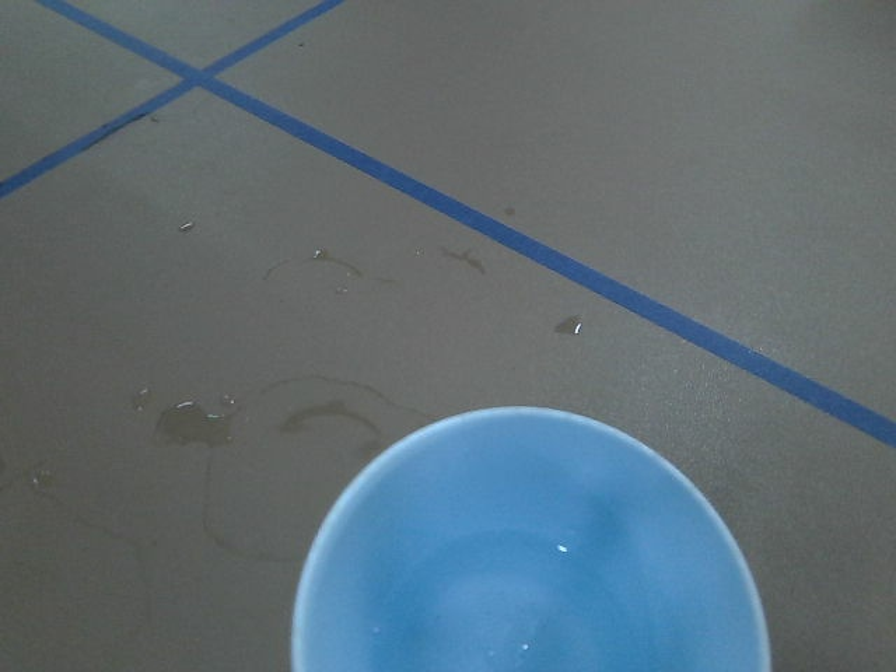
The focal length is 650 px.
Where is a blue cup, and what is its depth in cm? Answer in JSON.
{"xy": [521, 539], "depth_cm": 16.1}
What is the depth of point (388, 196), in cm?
29.0
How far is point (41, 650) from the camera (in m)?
0.18
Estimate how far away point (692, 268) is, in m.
0.26
